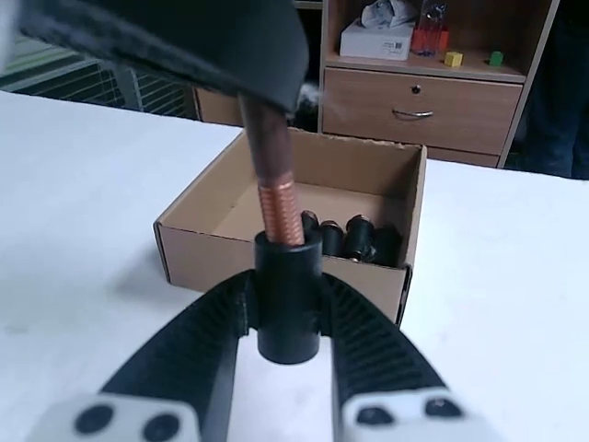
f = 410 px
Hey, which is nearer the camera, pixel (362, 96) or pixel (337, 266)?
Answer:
Pixel (337, 266)
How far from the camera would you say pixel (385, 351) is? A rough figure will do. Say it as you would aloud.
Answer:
Four inches
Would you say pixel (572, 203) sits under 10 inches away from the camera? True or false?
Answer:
False
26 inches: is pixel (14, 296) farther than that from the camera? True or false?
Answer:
False
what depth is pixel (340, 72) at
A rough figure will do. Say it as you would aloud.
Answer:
Forty-one inches
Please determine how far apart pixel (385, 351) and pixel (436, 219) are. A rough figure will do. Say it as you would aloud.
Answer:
Eleven inches
